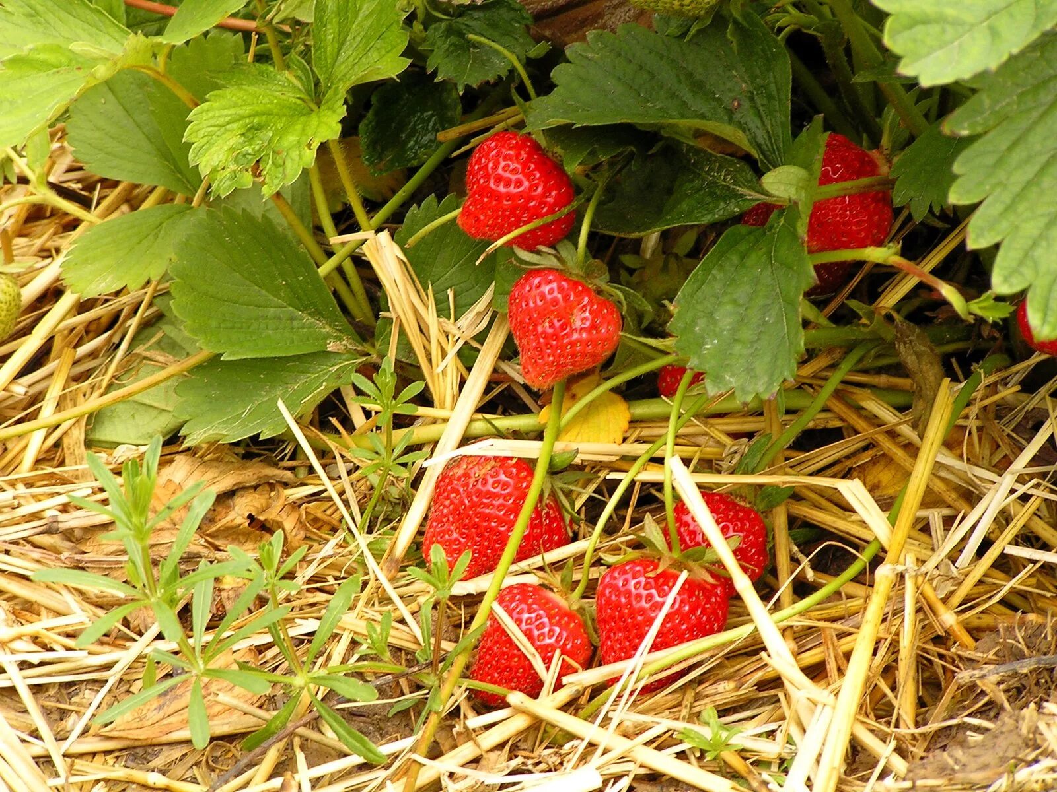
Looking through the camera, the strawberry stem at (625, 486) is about 14.7 inches away.
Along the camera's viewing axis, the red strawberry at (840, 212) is 15.0 inches out.
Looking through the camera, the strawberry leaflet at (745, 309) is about 14.2 inches away.
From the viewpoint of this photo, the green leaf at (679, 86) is 14.8 inches away.
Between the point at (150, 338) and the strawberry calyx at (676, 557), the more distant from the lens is the point at (150, 338).
